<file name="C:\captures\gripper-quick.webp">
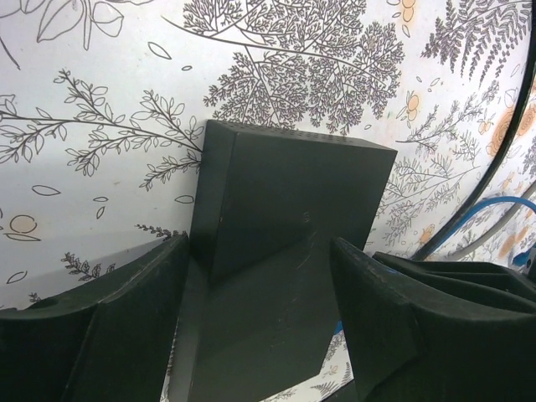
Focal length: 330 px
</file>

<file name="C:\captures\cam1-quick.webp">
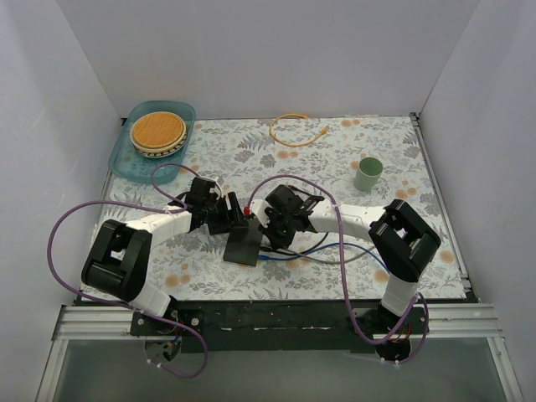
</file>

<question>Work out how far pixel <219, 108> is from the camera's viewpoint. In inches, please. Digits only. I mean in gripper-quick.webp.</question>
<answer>5.3</answer>
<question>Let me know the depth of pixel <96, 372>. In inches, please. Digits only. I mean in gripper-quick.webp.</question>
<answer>2.7</answer>
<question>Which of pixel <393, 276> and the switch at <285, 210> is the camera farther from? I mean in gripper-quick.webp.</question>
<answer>switch at <285, 210></answer>
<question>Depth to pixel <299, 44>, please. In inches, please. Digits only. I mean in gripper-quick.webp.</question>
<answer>5.7</answer>
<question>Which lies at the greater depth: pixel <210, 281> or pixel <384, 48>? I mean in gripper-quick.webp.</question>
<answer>pixel <384, 48></answer>
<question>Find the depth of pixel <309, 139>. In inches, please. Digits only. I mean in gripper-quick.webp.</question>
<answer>5.6</answer>
